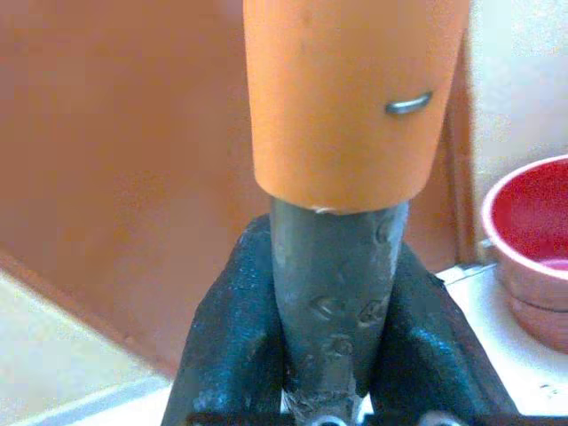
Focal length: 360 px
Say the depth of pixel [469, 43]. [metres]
0.506m.
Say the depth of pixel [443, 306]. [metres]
0.063m.
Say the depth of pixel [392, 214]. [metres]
0.055m.
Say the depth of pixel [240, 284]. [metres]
0.064m.
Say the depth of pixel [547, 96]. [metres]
0.583m.
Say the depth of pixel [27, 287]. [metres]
0.655m.
